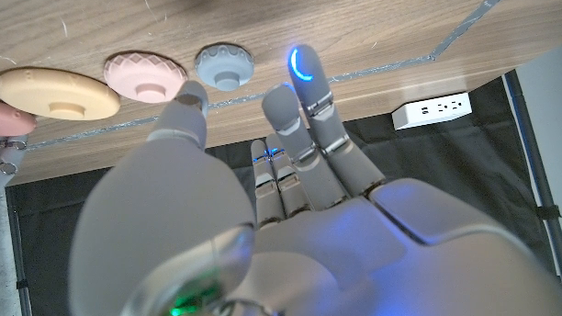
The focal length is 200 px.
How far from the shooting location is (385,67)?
11.68 inches

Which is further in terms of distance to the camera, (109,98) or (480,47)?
(480,47)

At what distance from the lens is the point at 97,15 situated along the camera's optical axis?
0.145m

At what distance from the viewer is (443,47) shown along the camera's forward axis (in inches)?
10.78

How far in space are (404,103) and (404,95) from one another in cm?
6.0

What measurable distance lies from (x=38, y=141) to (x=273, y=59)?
1.377 ft

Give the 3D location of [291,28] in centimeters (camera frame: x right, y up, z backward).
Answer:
(0.9, 11.0, -19.1)

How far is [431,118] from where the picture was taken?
1.581 feet

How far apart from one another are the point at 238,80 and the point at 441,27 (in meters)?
0.226

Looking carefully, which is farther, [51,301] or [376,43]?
[51,301]

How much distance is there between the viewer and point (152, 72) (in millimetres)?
191

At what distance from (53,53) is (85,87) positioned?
3.9cm

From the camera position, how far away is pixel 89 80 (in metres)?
0.205

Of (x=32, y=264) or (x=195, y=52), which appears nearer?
(x=195, y=52)

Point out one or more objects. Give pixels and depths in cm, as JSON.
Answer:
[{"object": "discs", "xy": [142, 72], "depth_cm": 18.8}]

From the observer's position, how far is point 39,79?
18.2cm

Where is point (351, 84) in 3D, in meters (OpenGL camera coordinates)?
(0.112, 0.109, -0.334)

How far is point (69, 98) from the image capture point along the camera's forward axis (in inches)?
8.04
